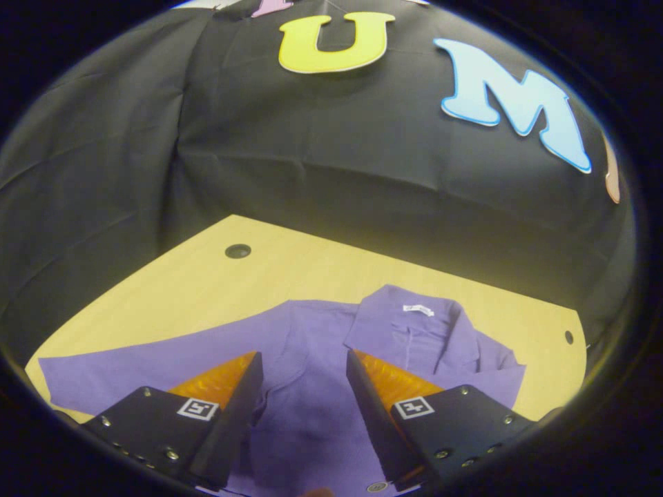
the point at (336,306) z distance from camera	29.9 cm
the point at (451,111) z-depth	29.1 cm
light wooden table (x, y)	(293,269)
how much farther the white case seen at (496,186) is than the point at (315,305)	White case not visible
